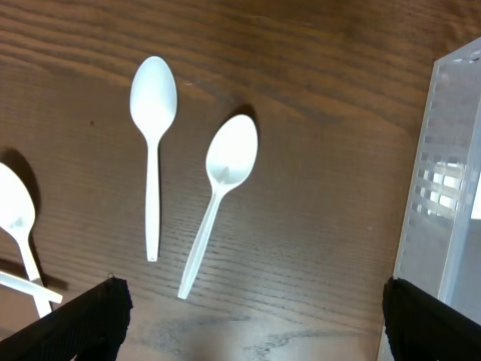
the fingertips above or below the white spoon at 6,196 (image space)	Below
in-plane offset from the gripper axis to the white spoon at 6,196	Left by 200 mm, down by 54 mm
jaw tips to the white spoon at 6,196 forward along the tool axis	158 mm
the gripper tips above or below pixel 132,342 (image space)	Above
